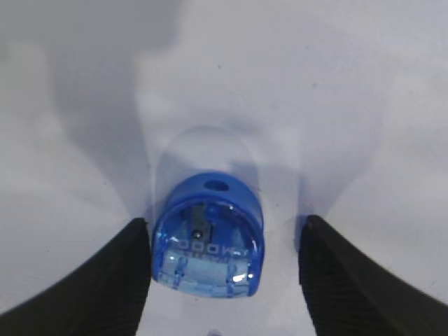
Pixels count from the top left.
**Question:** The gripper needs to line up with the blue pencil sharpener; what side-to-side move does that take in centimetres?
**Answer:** left 0.4

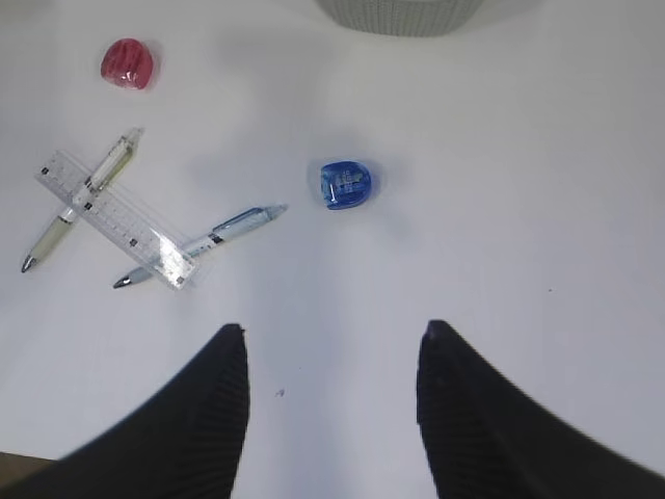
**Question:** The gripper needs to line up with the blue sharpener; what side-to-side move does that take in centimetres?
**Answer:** right 1.8

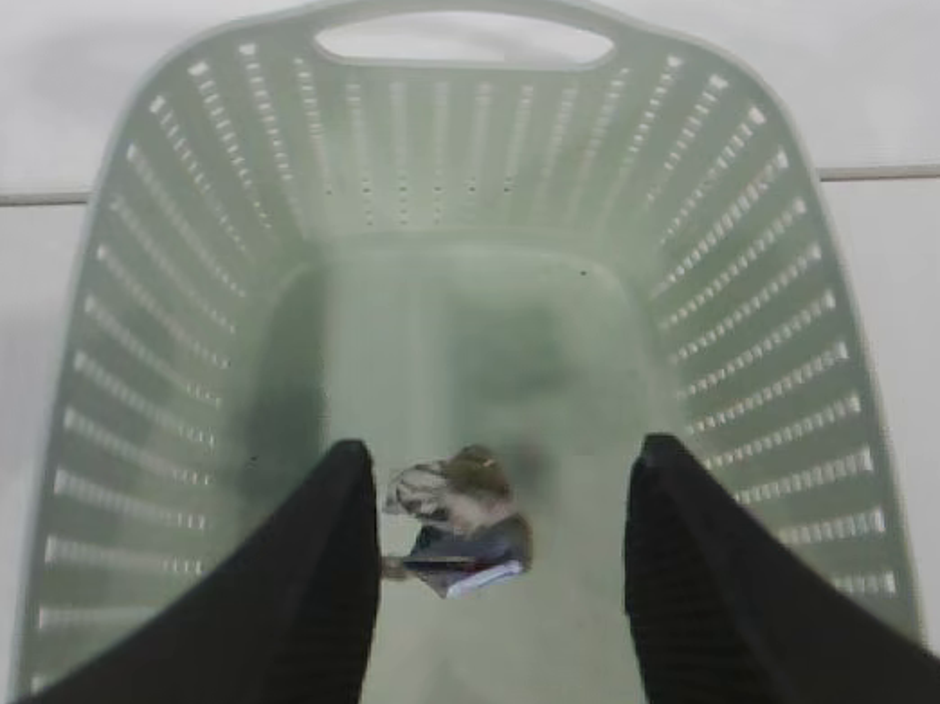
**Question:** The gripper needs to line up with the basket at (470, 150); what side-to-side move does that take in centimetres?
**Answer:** left 0.5

